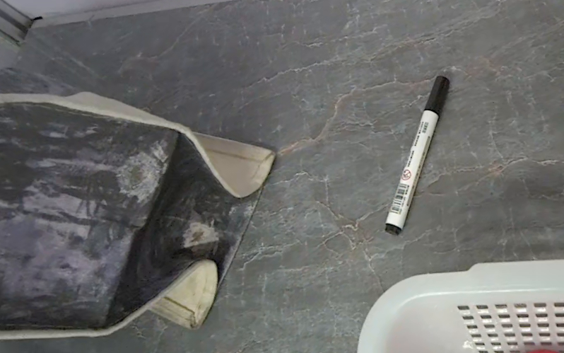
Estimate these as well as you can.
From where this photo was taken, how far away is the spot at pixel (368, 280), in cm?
Maybe 37.9 cm.
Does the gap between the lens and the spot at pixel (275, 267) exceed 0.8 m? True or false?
False.
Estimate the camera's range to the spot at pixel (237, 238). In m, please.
It's 0.453 m away.
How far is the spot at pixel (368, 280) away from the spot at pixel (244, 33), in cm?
30.7 cm or so.
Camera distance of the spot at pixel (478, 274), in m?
0.235 m.
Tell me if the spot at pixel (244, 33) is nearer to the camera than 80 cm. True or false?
True.
